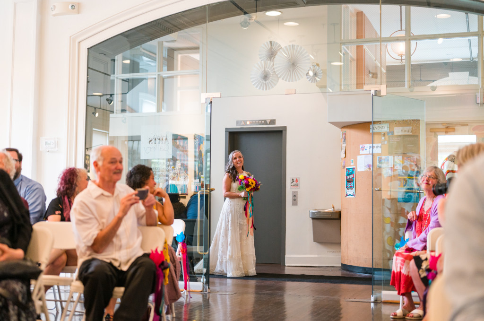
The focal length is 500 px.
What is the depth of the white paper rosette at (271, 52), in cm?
624.2
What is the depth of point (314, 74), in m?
6.008
